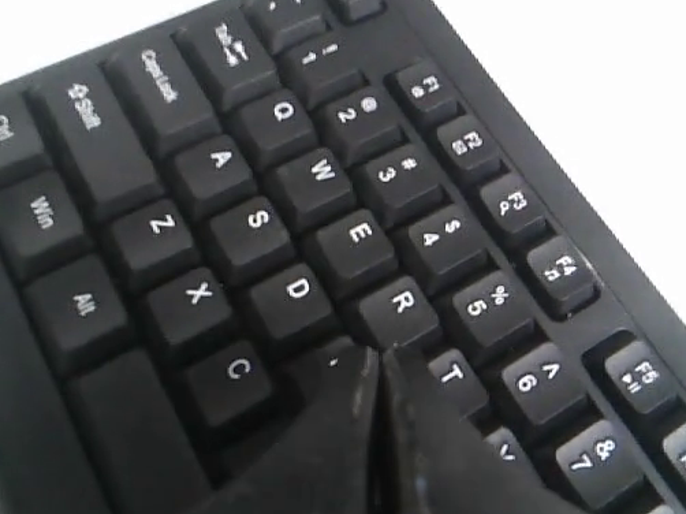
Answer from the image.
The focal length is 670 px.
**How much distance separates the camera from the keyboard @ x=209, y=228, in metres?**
0.153 m

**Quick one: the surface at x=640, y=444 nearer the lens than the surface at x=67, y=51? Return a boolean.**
true

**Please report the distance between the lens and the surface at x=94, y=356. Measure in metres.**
0.144 m

